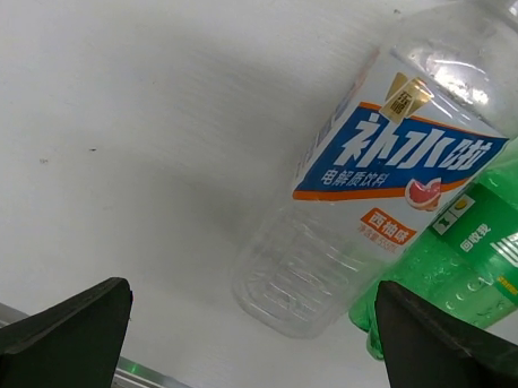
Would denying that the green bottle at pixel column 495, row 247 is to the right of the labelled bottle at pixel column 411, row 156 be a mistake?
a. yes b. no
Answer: a
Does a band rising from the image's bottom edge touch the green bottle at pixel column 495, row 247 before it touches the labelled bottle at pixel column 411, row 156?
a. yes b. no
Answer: a
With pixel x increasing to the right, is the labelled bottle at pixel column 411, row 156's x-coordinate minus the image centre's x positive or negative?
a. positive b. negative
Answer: a
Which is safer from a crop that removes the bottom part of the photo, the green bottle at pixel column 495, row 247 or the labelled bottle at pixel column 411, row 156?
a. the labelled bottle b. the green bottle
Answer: a
